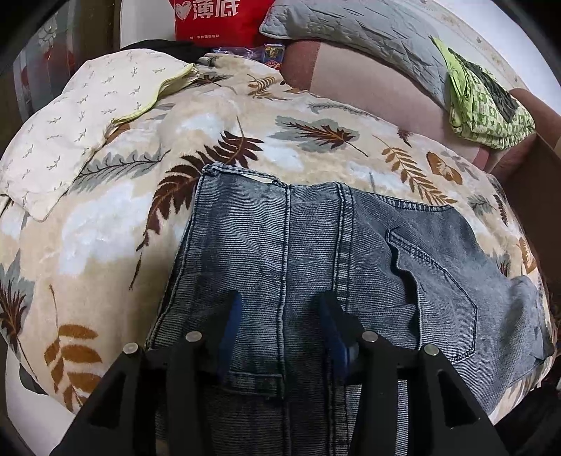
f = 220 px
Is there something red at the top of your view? Yes, there is a red item with white markings at the top.
Give me the depth of point [378, 131]. Report lengths in cm. Reply in plain English. I'd estimate 40.2 cm.
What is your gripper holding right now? Nothing that can be seen
For this image, determine the depth of the leaf-patterned blanket at [217, 140]. Report lengths in cm. Reply in plain English. Approximately 22.4 cm.
In this picture, how far from the camera is point [293, 323]? Report lengths in cm. Reply in plain English. Approximately 11.9 cm.
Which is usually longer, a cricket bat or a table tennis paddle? A cricket bat
Which one's nearer, point [180, 253] or point [227, 144]? Reply in plain English. It's point [180, 253].
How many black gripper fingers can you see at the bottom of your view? Two
